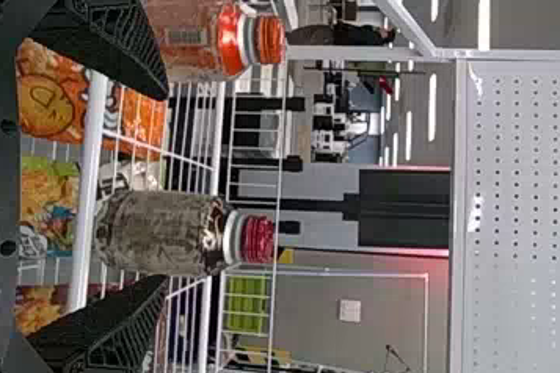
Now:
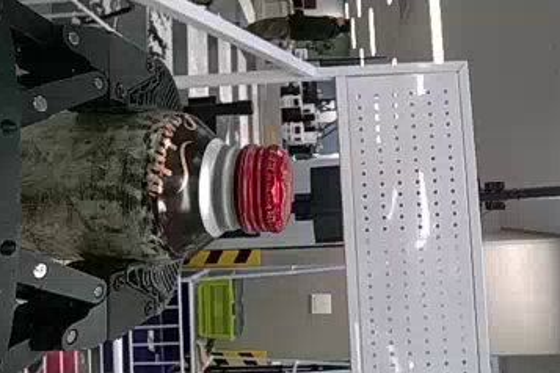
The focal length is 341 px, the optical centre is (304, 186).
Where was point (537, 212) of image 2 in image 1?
out of view
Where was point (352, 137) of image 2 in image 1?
[468, 122]
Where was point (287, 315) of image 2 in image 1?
[315, 318]
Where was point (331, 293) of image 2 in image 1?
[361, 301]
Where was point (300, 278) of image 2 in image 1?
[332, 281]
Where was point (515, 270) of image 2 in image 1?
hidden
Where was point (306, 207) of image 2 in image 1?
[355, 207]
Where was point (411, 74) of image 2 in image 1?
[539, 61]
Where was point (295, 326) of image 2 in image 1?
[322, 330]
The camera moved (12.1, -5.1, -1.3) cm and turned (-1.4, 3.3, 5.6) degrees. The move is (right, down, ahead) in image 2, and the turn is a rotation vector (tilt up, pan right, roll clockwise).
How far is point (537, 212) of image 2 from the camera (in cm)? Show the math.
Same point in image 1: out of view, so can't triangulate
Depth by eye: about 230.5 cm
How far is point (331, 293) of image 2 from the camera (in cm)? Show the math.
Same point in image 1: (361, 301)
Lens distortion: small
Corrected for the turn = (361, 301) rotated by (1.4, -3.3, -5.6) degrees = (351, 286)
Disparity in x = 351 - 331 = 20 px
Pixels from centre = 351 - 304 = 47 px
Depth = (focal length * move right - pixels from centre * move ahead) / disparity = (341 * 12.1 - 47 * (-1.3)) / 20 = (4126.1 - (-61.1)) / 20 = 4187.2 / 20 = 209.4 cm
